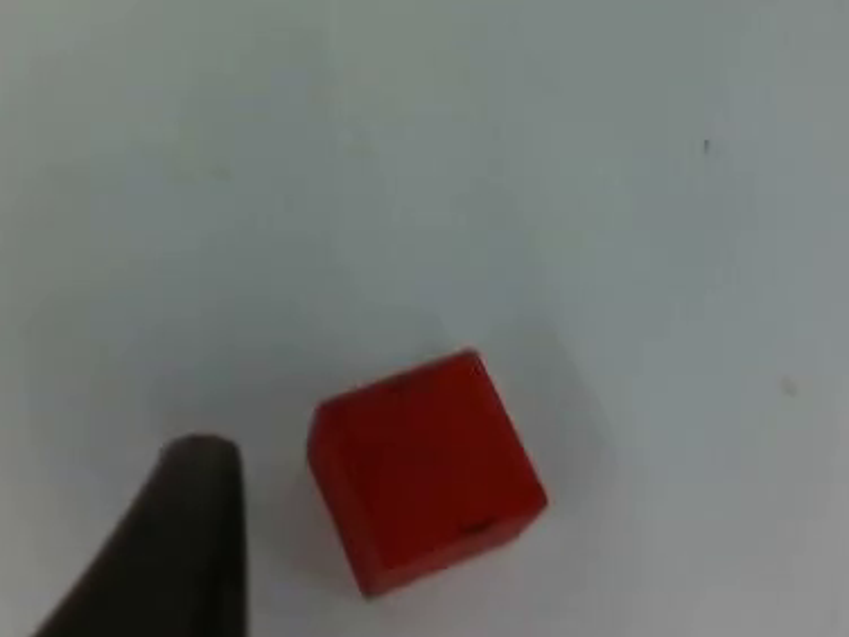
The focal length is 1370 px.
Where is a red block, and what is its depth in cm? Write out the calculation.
Pixel: (425, 468)
Edge pixels: (385, 380), (461, 561)
Size in pixels = sqrt((461 - 385)**2 + (561 - 380)**2) = 196 px
Real size ~ 5.5 cm
Depth = focal length * real size / size in pixels = 1370 * 5.5 / 196 = 38.4 cm
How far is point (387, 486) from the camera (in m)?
0.376
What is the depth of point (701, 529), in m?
0.426
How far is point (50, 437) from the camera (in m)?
0.426
